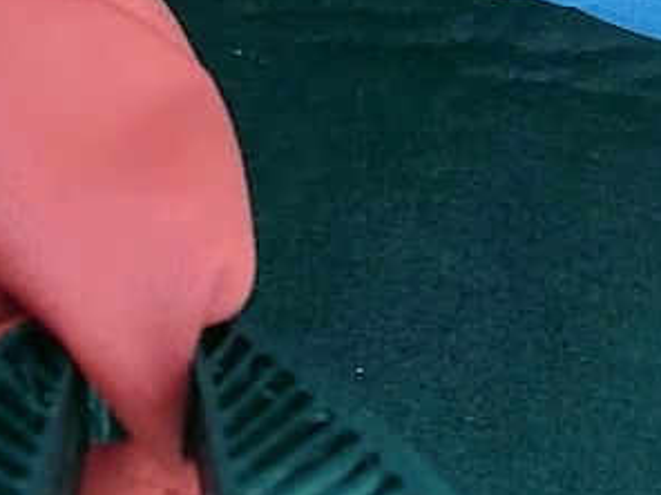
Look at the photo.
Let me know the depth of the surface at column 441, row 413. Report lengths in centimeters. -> Around 22.1 centimeters
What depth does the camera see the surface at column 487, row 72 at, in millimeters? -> Around 223 millimeters
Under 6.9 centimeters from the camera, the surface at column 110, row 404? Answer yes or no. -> No
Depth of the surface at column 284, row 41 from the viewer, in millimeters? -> Around 213 millimeters
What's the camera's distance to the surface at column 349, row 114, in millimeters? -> Around 216 millimeters
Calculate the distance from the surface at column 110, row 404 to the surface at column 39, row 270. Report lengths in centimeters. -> Around 1.9 centimeters
